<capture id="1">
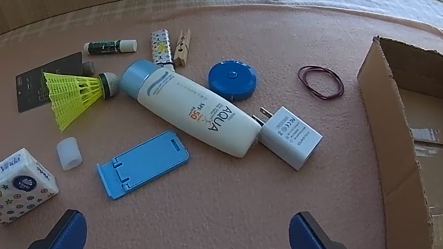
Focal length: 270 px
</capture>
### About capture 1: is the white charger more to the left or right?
right

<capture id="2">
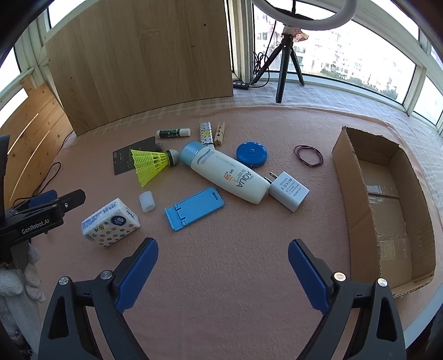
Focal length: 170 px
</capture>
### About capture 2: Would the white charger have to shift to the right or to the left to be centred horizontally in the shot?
left

